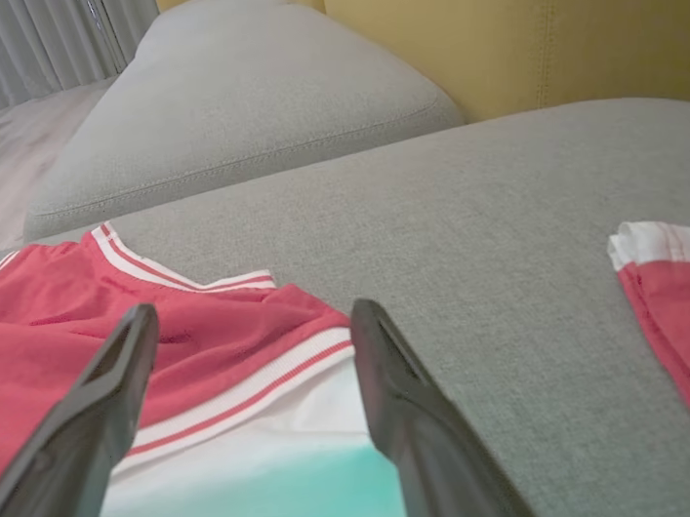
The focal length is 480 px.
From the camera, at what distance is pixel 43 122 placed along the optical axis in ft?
8.02

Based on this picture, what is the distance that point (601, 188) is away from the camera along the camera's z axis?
11.12 inches

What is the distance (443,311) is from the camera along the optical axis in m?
0.21

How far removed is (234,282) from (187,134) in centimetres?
39.5

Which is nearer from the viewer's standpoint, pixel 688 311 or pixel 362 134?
pixel 688 311

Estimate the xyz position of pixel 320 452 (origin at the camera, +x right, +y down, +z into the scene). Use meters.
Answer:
(-0.007, 0.059, 0.144)

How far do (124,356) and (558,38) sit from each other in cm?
54.6

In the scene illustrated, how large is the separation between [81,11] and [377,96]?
3313 mm

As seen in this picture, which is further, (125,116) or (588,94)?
(125,116)

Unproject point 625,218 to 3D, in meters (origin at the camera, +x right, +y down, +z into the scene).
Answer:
(0.131, -0.019, 0.257)

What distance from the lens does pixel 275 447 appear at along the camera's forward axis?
0.15m

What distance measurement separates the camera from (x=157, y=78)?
81.5 centimetres

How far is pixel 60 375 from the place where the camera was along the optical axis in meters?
0.18

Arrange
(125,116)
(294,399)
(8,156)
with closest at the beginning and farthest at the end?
1. (294,399)
2. (125,116)
3. (8,156)

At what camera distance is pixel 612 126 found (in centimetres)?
36.2

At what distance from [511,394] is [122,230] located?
0.28 metres

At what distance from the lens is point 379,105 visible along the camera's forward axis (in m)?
0.56

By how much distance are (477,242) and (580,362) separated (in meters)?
0.08

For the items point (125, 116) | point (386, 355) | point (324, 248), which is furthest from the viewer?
point (125, 116)

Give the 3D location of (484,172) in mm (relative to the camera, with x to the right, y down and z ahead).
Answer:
(83, -52, 318)

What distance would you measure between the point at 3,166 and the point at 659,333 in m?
2.40

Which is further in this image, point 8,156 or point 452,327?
point 8,156

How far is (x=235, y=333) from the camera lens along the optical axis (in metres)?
0.19
